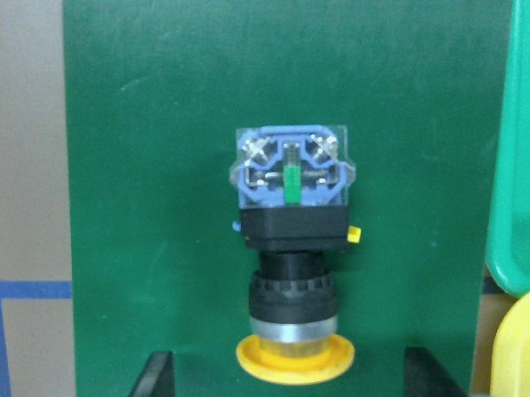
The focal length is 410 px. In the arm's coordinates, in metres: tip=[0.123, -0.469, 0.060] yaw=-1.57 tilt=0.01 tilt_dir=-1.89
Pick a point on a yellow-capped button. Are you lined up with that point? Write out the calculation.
Yellow-capped button: at (292, 258)
Where the gripper would land: (287, 364)
Error right in the picture ≈ -0.001 m
Error up in the picture ≈ 0.049 m
Picture right, in the arm's axes = (cos(yaw), sin(yaw)) = (cos(-1.57), sin(-1.57)) = (0.001, -1.000)
Picture up, in the arm's axes = (-sin(yaw), cos(yaw)) = (1.000, 0.001)
Move = error right × picture right + error up × picture up = -0.001 × (0.001, -1.000) + 0.049 × (1.000, 0.001) = (0.049, 0.001) m
New position = tip + move = (0.123, -0.469) + (0.049, 0.001) = (0.172, -0.468) m
Length of the move = √(0.049² + 0.001²) = 0.049 m
Lined up (within 0.02 m)? 0.049 ≥ 0.02, so no
